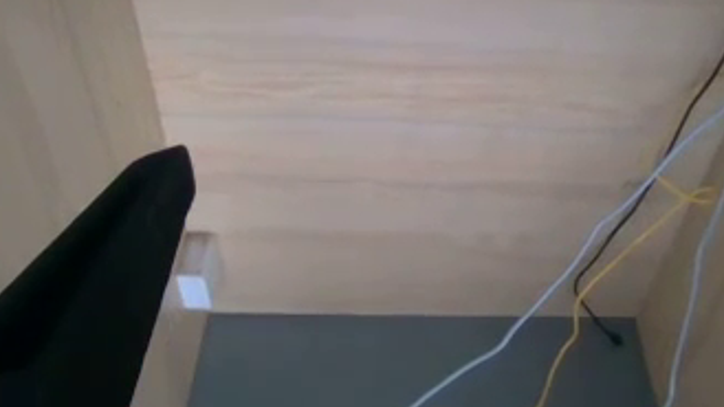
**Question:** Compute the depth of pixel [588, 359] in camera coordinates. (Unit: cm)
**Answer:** 116.8 cm

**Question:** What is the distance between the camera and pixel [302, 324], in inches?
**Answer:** 48.1 in

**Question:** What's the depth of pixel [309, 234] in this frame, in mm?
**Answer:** 1085 mm

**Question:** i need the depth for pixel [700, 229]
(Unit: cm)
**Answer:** 99.2 cm

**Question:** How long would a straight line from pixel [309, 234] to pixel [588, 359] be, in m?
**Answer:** 0.493 m

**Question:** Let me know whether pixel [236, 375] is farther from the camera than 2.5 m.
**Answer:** No

